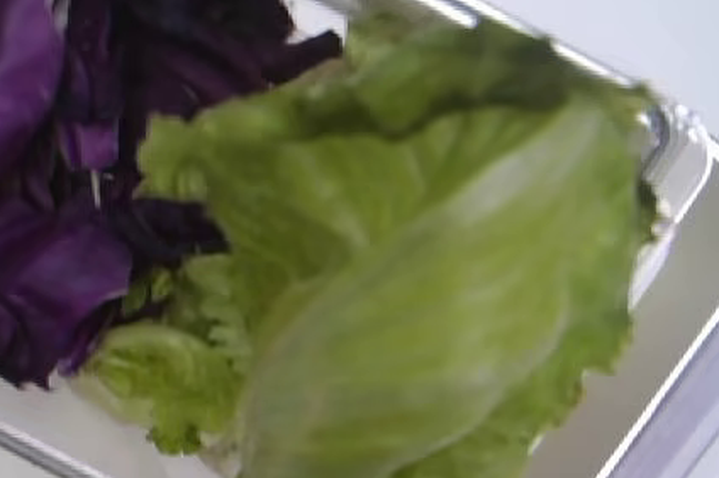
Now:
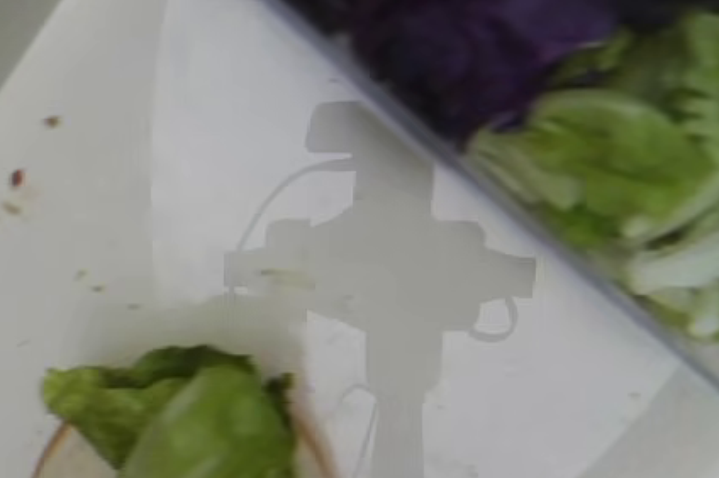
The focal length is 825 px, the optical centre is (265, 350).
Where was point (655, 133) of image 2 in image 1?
[196, 357]
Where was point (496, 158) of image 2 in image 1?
[80, 391]
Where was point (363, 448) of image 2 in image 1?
out of view
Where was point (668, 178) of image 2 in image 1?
[215, 396]
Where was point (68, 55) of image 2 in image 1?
out of view
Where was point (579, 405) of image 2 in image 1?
out of view
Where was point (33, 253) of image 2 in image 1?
out of view
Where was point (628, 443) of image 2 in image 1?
out of view
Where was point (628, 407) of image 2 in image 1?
out of view
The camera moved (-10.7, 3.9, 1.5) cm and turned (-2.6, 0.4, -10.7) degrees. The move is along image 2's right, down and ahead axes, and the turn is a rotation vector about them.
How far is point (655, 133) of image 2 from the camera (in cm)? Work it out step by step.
Same point in image 1: (196, 357)
Lens distortion: small
Corrected for the turn = (196, 357) rotated by (2.6, -0.4, 10.7) degrees = (194, 306)
Parallax in x = 194 - 655 = -461 px
Pixels from centre = 194 - 265 = -71 px
Depth = (focal length * move right - pixels from centre * move ahead) / parallax = (825 * (-10.7) - (-71) * 1.5) / (-461) = (-8827.5 - (-106.5)) / (-461) = -8721 / (-461) = 18.9 cm
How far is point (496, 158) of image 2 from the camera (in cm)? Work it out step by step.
Same point in image 1: (80, 391)
Lens distortion: small
Corrected for the turn = (80, 391) rotated by (2.6, -0.4, 10.7) degrees = (73, 318)
Parallax in x = 73 - 496 = -423 px
Pixels from centre = 73 - 265 = -192 px
Depth = (focal length * move right - pixels from centre * move ahead) / parallax = (825 * (-10.7) - (-192) * 1.5) / (-423) = (-8827.5 - (-288)) / (-423) = -8539.5 / (-423) = 20.2 cm
